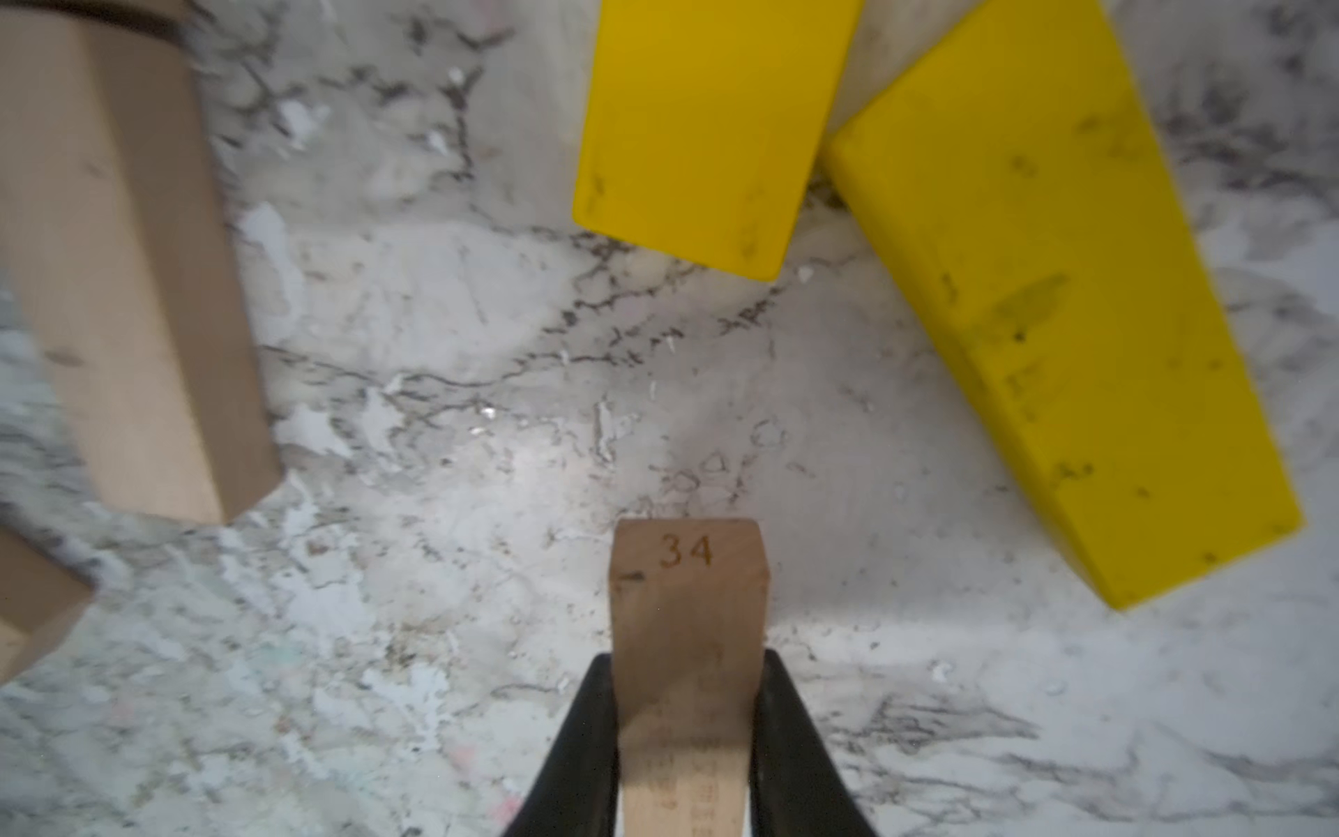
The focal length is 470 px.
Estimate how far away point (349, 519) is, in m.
0.105
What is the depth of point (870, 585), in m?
0.101
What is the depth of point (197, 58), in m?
0.073
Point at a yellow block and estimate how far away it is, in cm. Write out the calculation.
Location: (713, 82)
Edge pixels: (591, 87), (819, 142)
Apparent size = sqrt((819 - 591)^2 + (142 - 87)^2) = 235 px
True size ≈ 2.9 cm
Distance from the camera = focal length * true size / apparent size = 470 * 2.9 / 235 = 5.8 cm
